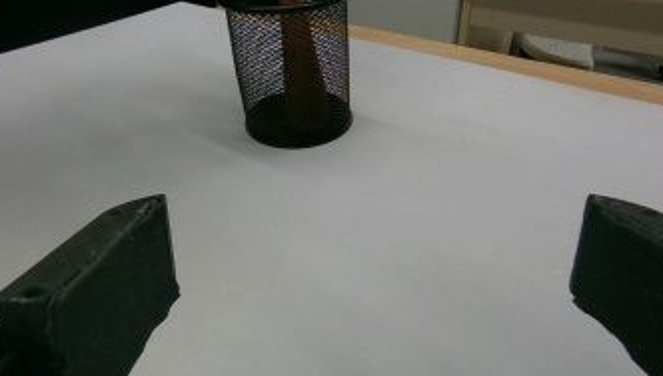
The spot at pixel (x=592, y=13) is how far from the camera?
approx. 48.0 inches

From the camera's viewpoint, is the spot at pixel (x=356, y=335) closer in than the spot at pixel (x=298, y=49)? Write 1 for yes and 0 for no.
1

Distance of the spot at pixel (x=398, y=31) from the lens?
approx. 62.2 inches

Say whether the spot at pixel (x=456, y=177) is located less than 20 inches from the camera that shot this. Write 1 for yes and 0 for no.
1

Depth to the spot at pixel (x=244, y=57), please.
approx. 11.1 inches

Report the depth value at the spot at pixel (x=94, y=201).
approx. 10.6 inches

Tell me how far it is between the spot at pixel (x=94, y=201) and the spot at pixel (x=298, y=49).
approx. 6.3 inches

